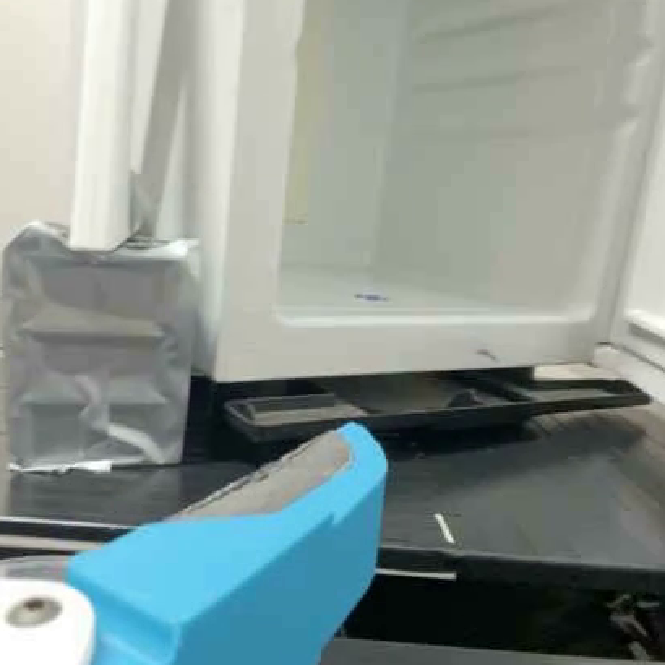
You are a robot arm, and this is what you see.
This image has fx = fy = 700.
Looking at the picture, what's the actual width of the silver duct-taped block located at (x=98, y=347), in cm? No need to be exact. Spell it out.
nine centimetres
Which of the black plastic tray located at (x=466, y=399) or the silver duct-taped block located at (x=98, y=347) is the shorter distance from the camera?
the silver duct-taped block
